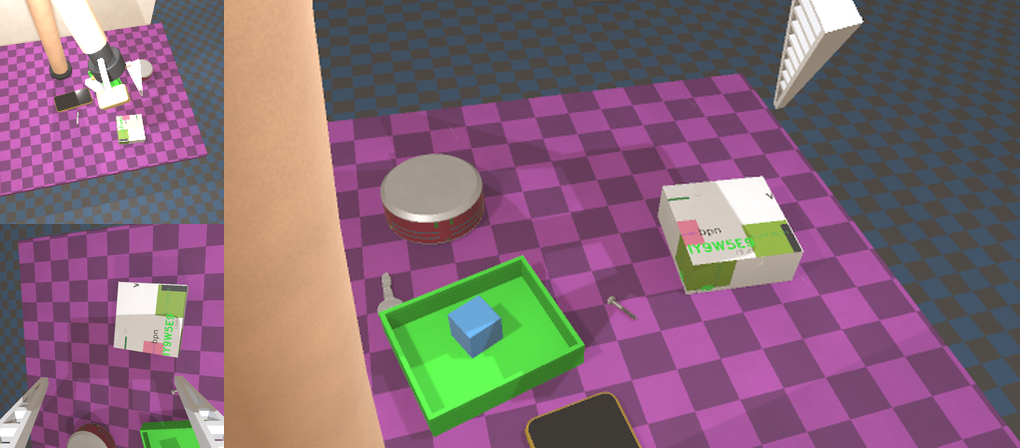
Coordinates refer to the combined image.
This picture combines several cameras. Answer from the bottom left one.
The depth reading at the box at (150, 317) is 30.2 cm.
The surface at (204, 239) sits 30.0 cm from the camera.
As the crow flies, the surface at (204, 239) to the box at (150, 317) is 12.8 cm.
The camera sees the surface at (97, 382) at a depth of 39.2 cm.
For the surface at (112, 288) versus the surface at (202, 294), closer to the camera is the surface at (202, 294).
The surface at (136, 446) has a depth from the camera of 38.1 cm.
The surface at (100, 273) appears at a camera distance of 36.1 cm.
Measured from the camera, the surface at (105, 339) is 37.5 cm away.
